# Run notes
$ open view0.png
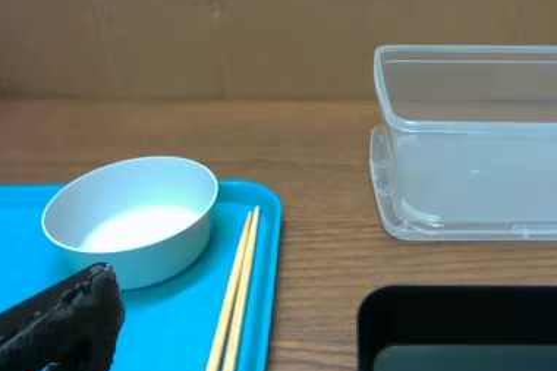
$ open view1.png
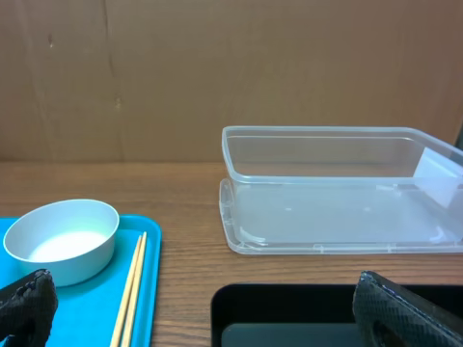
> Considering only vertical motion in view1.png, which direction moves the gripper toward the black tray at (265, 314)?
down
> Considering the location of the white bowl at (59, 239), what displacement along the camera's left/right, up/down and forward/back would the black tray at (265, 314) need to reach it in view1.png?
240 millimetres left; 46 millimetres up; 107 millimetres forward
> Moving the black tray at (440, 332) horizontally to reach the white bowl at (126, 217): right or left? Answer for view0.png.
left
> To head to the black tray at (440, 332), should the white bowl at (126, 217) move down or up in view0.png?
down
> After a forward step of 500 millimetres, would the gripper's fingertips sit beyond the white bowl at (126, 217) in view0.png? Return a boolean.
true
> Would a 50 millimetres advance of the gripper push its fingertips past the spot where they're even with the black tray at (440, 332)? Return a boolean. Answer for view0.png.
false
